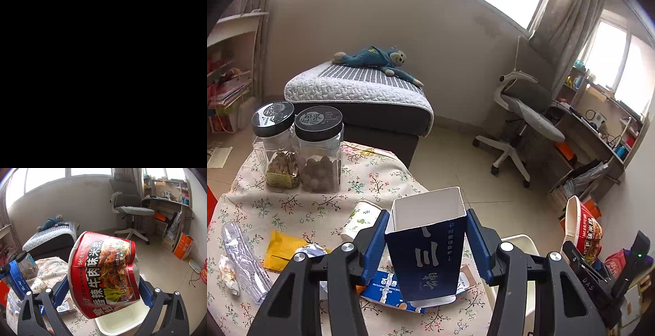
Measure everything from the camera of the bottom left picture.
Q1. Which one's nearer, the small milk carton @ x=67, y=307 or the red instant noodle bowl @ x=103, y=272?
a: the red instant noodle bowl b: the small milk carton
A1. a: the red instant noodle bowl

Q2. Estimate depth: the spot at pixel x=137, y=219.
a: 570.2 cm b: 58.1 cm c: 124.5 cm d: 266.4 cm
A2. c: 124.5 cm

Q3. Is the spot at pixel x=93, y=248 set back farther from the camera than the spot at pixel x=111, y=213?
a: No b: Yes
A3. a: No

